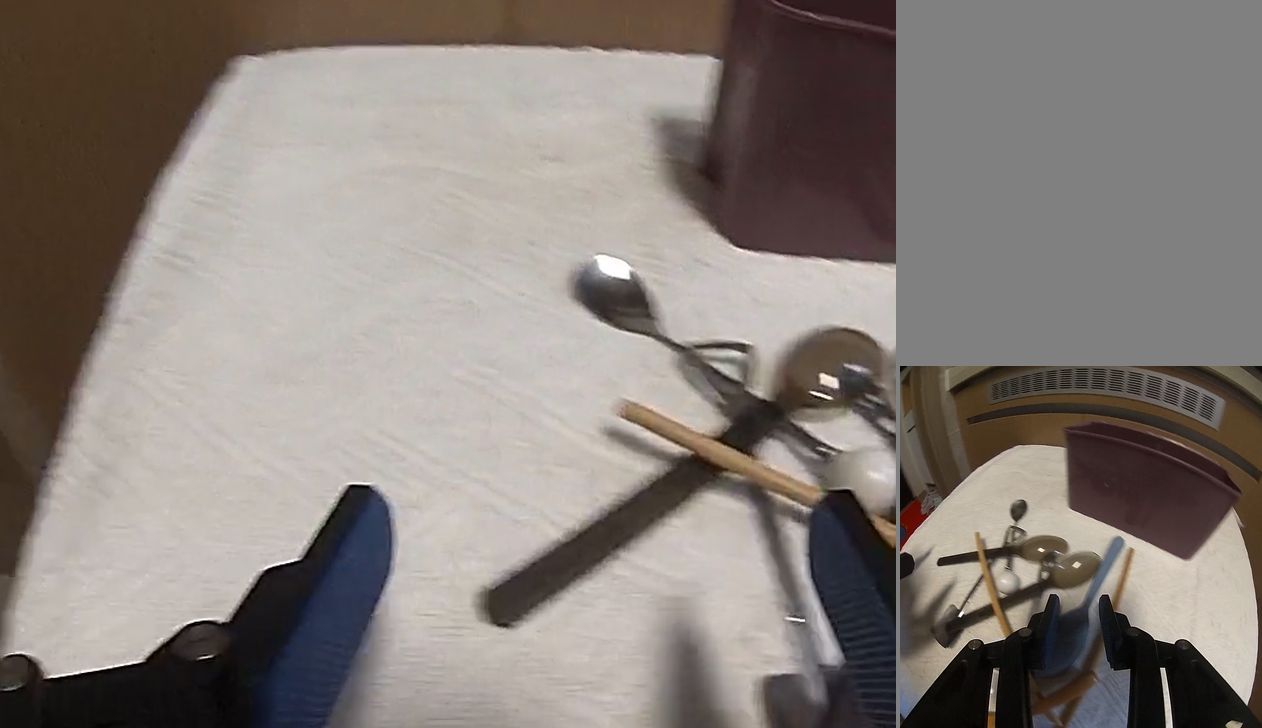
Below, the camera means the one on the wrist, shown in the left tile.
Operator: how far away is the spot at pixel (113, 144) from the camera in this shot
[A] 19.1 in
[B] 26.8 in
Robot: A
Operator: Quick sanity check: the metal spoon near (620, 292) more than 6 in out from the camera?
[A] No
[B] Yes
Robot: B
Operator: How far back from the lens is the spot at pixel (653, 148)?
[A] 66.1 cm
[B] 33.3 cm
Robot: B
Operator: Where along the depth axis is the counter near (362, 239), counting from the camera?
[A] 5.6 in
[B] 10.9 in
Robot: B
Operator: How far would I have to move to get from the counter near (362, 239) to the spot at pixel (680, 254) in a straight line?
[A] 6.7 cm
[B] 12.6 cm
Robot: B
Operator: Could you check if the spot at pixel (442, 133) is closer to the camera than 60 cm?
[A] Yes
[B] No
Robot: A
